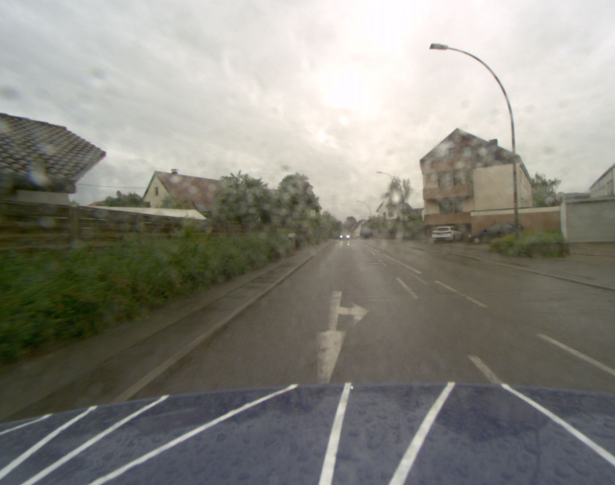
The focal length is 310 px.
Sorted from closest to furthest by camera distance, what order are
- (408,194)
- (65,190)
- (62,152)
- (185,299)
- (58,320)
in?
(58,320) → (65,190) → (185,299) → (62,152) → (408,194)

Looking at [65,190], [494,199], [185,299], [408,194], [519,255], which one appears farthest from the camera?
[408,194]

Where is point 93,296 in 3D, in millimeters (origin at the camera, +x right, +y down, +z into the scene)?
(-2940, 744, 4792)

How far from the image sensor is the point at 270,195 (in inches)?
704

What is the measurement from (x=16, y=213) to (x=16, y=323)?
1899mm

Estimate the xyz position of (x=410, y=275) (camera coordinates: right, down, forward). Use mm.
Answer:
(3474, 1109, 9834)

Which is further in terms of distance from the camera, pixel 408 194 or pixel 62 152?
pixel 408 194

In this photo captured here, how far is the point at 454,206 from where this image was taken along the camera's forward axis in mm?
29429

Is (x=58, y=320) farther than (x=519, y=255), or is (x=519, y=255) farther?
(x=519, y=255)

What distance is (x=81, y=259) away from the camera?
5.44m

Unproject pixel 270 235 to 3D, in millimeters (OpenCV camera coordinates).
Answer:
(-1761, -361, 16408)

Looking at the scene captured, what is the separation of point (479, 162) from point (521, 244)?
1843 centimetres

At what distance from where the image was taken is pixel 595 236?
14.3m

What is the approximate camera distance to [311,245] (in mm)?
31309

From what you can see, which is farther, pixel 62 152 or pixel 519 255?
pixel 519 255

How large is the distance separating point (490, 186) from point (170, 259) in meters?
29.1

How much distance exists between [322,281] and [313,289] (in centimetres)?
131

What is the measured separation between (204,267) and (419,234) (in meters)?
29.6

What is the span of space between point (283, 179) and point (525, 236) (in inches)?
1726

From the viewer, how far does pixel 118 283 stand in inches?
212

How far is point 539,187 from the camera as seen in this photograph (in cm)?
6288

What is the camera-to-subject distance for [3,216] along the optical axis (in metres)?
4.80

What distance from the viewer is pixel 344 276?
10.3m
